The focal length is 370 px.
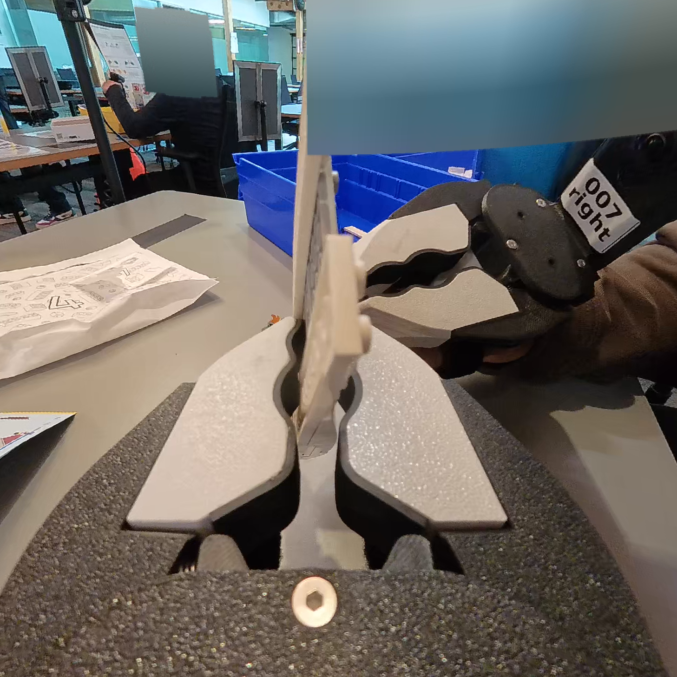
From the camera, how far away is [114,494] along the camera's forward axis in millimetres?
64

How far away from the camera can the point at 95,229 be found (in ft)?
1.819

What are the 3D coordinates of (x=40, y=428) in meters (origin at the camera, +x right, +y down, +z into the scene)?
(-0.187, 0.057, 0.222)

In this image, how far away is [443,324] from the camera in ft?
0.545

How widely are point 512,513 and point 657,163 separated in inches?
6.69

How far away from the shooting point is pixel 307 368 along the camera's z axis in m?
0.100

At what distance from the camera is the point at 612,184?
0.182 meters

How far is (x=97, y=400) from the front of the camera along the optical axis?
0.267 m

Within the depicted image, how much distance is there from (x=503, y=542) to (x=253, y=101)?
2035mm

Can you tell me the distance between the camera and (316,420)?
0.308 feet

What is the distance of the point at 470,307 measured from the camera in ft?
0.574

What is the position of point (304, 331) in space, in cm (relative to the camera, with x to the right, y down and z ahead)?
(-1.2, -0.2, 12.4)

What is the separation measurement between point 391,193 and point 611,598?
1.945ft

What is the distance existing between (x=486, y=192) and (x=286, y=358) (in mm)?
165

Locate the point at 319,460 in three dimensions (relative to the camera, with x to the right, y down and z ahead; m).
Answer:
(-0.013, 0.079, 0.240)

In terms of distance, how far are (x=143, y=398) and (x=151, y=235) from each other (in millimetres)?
364

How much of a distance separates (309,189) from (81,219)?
663 millimetres

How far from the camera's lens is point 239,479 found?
6.9 centimetres
